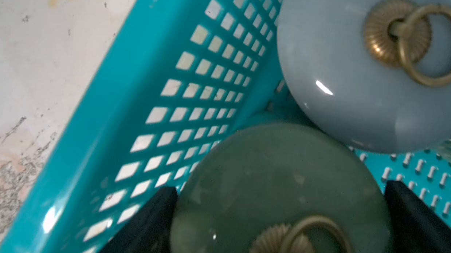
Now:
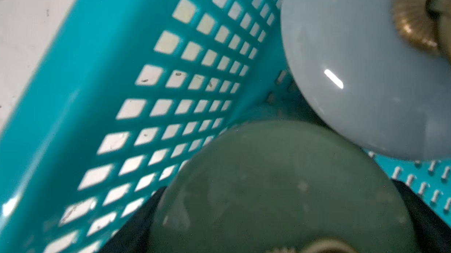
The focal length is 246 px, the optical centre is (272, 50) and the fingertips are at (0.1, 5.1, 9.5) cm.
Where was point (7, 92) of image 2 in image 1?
[31, 105]
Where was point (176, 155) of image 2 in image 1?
[189, 156]
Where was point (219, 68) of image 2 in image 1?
[226, 80]
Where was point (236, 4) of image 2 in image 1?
[240, 26]
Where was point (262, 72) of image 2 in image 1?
[262, 82]
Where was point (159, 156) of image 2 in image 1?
[175, 157]
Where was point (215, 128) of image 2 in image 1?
[221, 133]
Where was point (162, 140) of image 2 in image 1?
[178, 143]
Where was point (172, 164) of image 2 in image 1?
[185, 165]
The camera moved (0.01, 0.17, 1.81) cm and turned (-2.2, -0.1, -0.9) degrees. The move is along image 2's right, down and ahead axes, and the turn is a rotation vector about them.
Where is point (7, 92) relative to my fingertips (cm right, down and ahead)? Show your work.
Match in image 1: (31, 105)
Lens distortion: small
With the camera's turn undone = (31, 105) rotated by (2.2, 0.1, 0.9) degrees = (33, 91)
Disparity in x = 33 - 7 = 26 px
Pixels from centre = 33 - 272 = -239 px
Depth = (focal length * move right - pixels from centre * move ahead) / disparity = (246 * 0.01 - (-239) * 1.81) / 26 = (2.46 - (-432.59)) / 26 = 435.05 / 26 = 16.7 cm
Right of the camera ~ -18.1 cm
Down from the camera ~ 2.6 cm
Offset = (right, down, depth) - fingertips = (-18.1, 2.6, 16.7) - (0.1, 5.1, 9.5) = (-18.2, -2.5, 7.2) cm
Would the fingertips close on that exact spot? no
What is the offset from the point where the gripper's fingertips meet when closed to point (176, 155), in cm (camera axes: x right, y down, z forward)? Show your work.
Match in image 1: (189, 156)
Lens distortion: small
With the camera's turn undone = (189, 156) rotated by (2.2, 0.1, 0.9) degrees = (189, 144)
Disparity in x = 189 - 176 = 13 px
Pixels from centre = 189 - 272 = -83 px
Depth = (focal length * move right - pixels from centre * move ahead) / disparity = (246 * 0.01 - (-83) * 1.81) / 13 = (2.46 - (-150.23)) / 13 = 152.69 / 13 = 11.7 cm
Right of the camera ~ -4.5 cm
Down from the camera ~ 4.6 cm
Offset = (right, down, depth) - fingertips = (-4.5, 4.6, 11.7) - (0.1, 5.1, 9.5) = (-4.6, -0.5, 2.2) cm
Would the fingertips close on that exact spot? no
